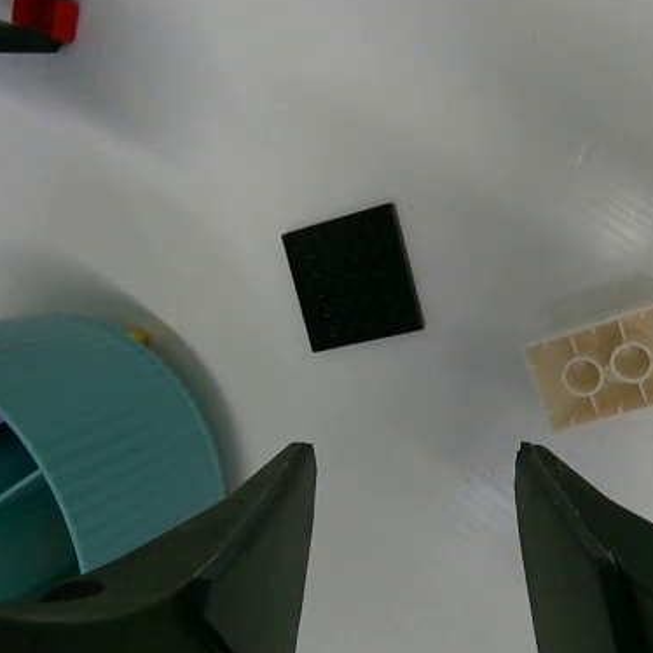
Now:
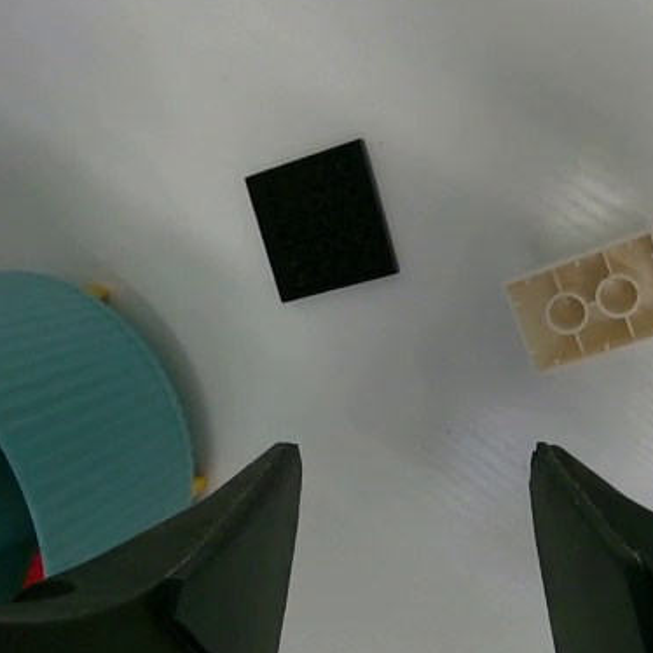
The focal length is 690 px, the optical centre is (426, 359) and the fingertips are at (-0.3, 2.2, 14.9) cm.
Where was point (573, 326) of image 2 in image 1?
[588, 389]
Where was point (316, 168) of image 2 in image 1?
[349, 229]
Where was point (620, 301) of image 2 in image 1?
[634, 365]
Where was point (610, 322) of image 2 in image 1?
[624, 385]
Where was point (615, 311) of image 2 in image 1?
[628, 376]
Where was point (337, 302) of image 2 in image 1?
[366, 354]
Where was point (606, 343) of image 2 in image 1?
[620, 405]
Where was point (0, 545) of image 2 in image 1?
[48, 574]
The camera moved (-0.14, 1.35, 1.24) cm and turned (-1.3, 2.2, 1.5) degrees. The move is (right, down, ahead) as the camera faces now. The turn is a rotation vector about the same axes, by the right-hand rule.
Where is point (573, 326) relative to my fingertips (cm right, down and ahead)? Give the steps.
Same point in image 1: (588, 389)
Lens distortion: small
Without the rotation = (588, 389) rotated by (1.3, -2.2, -1.5) degrees = (561, 369)
Parallax in y = 369 − 326 = 43 px
Pixels from centre = 369 − 359 = 10 px
Depth = (focal length × move down − pixels from centre × move ahead) ÷ parallax = (690 × 1.35 − 10 × 1.24) ÷ 43 = (931.5 − 12.4) ÷ 43 = 919.1 ÷ 43 = 21.4 cm
Right of the camera = (x − centre x) × depth ÷ focal length = (573 − 426) × 21.4 ÷ 690 = 4.6 cm
Down from the camera = (y − centre y) × depth ÷ focal length = (326 − 359) × 21.4 ÷ 690 = -1.0 cm
From the fingertips = (right, down, depth) − fingertips = (4.6, -1.0, 21.4) − (-0.3, 2.2, 14.9) = (4.9, -3.2, 6.5) cm
Between the fingers? no
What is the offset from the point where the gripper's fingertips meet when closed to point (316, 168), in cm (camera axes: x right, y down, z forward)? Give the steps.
Same point in image 1: (349, 229)
Lens distortion: small
Without the rotation = (349, 229) rotated by (1.3, -2.2, -1.5) degrees = (318, 214)
Parallax in y = 214 − 168 = 46 px
Pixels from centre = 214 − 359 = -145 px
Depth = (focal length × move down − pixels from centre × move ahead) ÷ parallax = (690 × 1.35 − (-145) × 1.24) ÷ 46 = (931.5 − (-179.8)) ÷ 46 = 1111.3 ÷ 46 = 24.2 cm
Right of the camera = (x − centre x) × depth ÷ focal length = (316 − 426) × 24.2 ÷ 690 = -3.9 cm
Down from the camera = (y − centre y) × depth ÷ focal length = (168 − 359) × 24.2 ÷ 690 = -6.7 cm
From the fingertips = (right, down, depth) − fingertips = (-3.9, -6.7, 24.2) − (-0.3, 2.2, 14.9) = (-3.6, -8.9, 9.3) cm
Between the fingers? no
